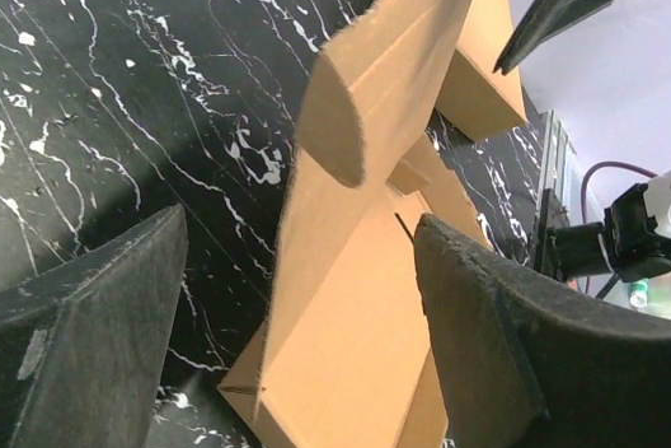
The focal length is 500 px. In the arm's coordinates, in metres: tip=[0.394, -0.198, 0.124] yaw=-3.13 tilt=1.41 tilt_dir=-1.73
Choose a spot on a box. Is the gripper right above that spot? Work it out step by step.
Box: at (333, 383)
Spot straight below the gripper: (120, 280)
Offset right in the picture ≈ 0.140 m
Offset up in the picture ≈ -0.036 m
Picture right, in the arm's axes = (cos(yaw), sin(yaw)) = (cos(-3.13), sin(-3.13)) = (-1.000, -0.012)
Picture up, in the arm's axes = (-sin(yaw), cos(yaw)) = (0.012, -1.000)
Move = offset right × picture right + offset up × picture up = 0.140 × (-1.000, -0.012) + (-0.036) × (0.012, -1.000) = (-0.140, 0.034) m
New position = tip + move = (0.394, -0.198) + (-0.140, 0.034) = (0.254, -0.164) m
Distance to move = √((-0.140)² + 0.034²) = 0.144 m
Lined up (within 0.02 m)? 0.144 ≥ 0.02, so no
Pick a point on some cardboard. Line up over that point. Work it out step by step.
Cardboard: at (481, 101)
Spot straight below the gripper: (120, 280)
Offset right in the picture ≈ 0.309 m
Offset up in the picture ≈ 0.218 m
Picture right, in the arm's axes = (cos(yaw), sin(yaw)) = (cos(-3.13), sin(-3.13)) = (-1.000, -0.012)
Picture up, in the arm's axes = (-sin(yaw), cos(yaw)) = (0.012, -1.000)
Move = offset right × picture right + offset up × picture up = 0.309 × (-1.000, -0.012) + 0.218 × (0.012, -1.000) = (-0.306, -0.222) m
New position = tip + move = (0.394, -0.198) + (-0.306, -0.222) = (0.088, -0.420) m
Distance to move = √((-0.306)² + (-0.222)²) = 0.378 m
Lined up already (within 0.02 m)? 0.378 ≥ 0.02, so no
